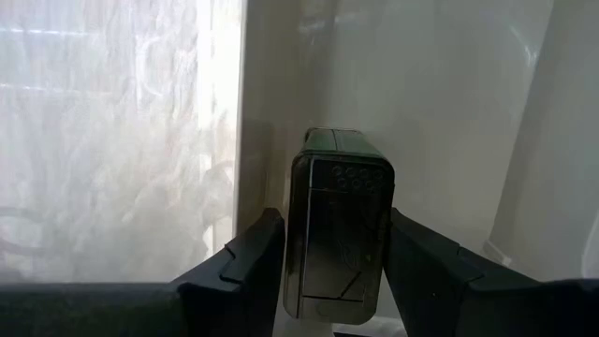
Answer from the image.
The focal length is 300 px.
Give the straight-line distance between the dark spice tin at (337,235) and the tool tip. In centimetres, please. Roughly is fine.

Roughly 2 cm

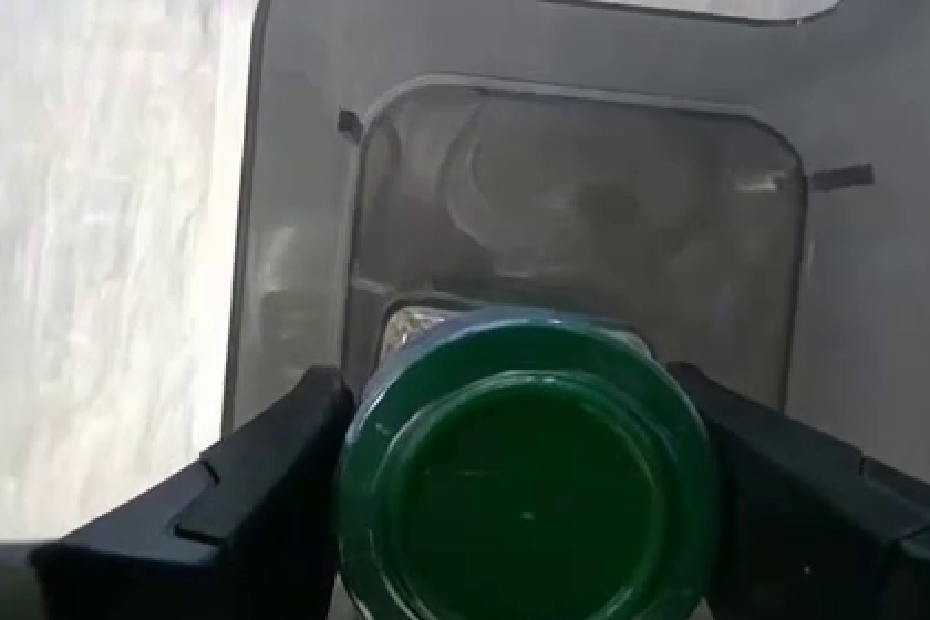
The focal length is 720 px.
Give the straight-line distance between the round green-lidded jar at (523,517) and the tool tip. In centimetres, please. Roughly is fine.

Roughly 3 cm

